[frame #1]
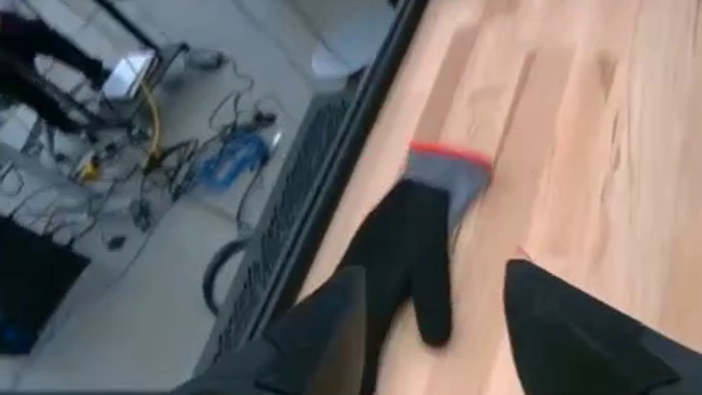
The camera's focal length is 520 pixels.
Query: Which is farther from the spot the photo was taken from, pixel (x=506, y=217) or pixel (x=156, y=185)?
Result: Pixel (x=156, y=185)
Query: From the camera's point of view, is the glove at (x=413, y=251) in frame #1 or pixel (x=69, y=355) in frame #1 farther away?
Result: Pixel (x=69, y=355) in frame #1
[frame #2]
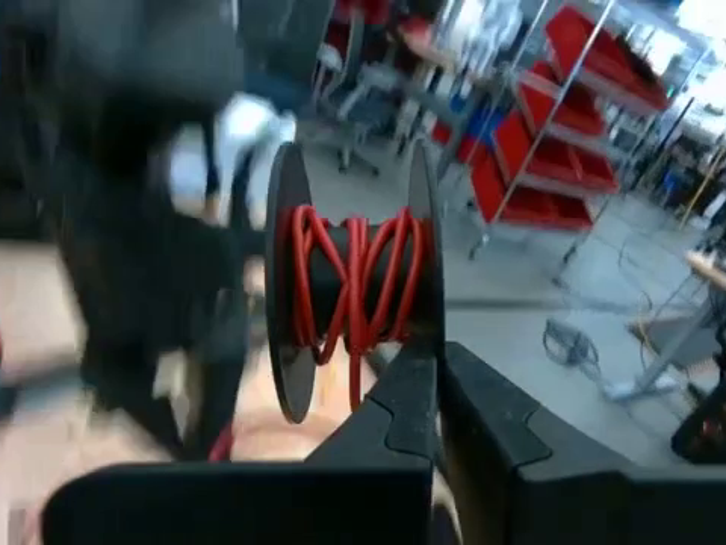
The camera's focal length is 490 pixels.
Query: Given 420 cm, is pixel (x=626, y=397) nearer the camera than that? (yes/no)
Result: Yes
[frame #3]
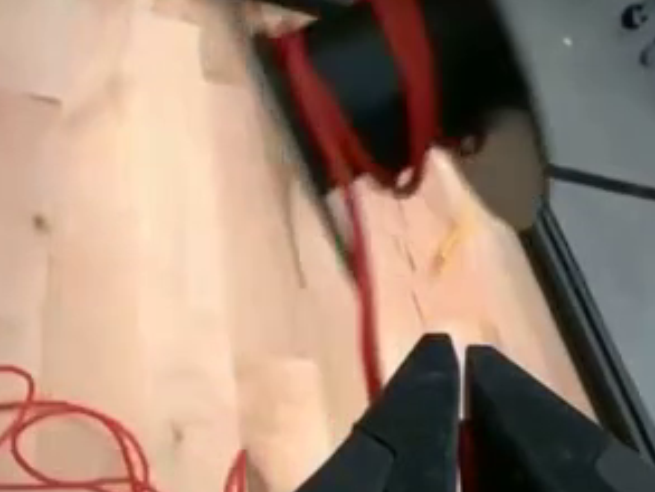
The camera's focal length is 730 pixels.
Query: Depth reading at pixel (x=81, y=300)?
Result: About 35.7 cm
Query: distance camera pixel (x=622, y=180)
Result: About 224.9 cm
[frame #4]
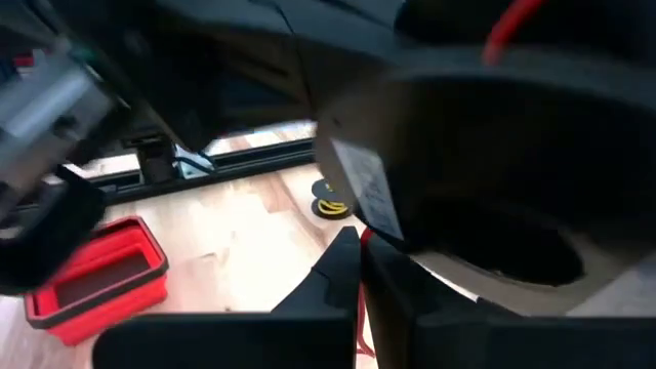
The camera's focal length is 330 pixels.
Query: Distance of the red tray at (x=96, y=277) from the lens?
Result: About 37.6 cm
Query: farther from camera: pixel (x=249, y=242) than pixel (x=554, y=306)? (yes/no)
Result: Yes
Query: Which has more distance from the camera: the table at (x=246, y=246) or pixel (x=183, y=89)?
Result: The table at (x=246, y=246)
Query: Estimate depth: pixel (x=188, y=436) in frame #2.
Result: About 21.6 cm
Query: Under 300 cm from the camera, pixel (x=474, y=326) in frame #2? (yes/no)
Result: Yes
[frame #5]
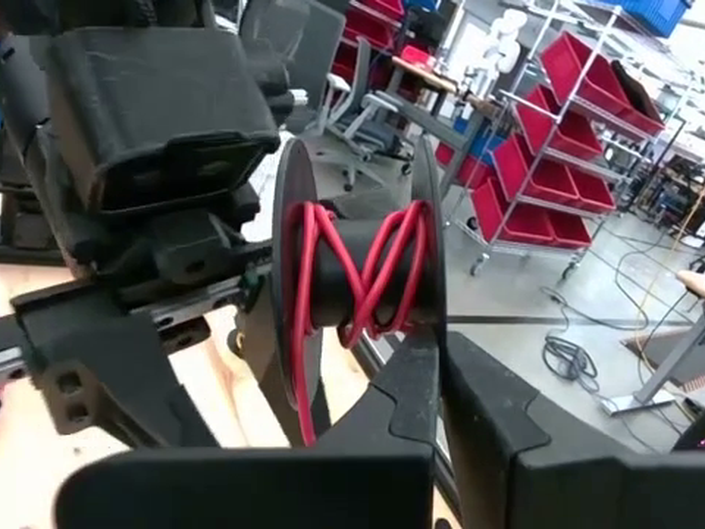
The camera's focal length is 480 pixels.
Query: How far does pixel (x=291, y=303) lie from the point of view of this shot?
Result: About 11.5 cm
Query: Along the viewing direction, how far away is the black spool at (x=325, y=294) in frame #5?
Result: About 12.0 cm
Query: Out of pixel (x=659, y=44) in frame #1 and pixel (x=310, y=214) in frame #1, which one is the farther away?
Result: Pixel (x=310, y=214) in frame #1
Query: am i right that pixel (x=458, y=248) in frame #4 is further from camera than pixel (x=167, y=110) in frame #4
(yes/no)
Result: No
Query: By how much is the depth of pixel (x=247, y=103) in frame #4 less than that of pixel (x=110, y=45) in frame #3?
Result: 39.3 cm
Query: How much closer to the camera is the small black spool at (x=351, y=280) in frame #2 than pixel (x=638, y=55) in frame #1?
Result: 25.9 cm
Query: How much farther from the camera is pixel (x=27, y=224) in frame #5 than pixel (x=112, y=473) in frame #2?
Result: 52.4 cm
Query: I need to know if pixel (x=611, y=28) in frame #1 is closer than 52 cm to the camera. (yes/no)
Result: Yes
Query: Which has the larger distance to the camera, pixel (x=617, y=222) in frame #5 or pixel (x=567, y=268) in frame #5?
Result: Pixel (x=617, y=222) in frame #5
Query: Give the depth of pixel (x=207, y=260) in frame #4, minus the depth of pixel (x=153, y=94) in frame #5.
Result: 28.8 cm
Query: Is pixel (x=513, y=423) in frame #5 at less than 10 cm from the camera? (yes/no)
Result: Yes
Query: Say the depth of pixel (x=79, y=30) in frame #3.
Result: About 48.9 cm
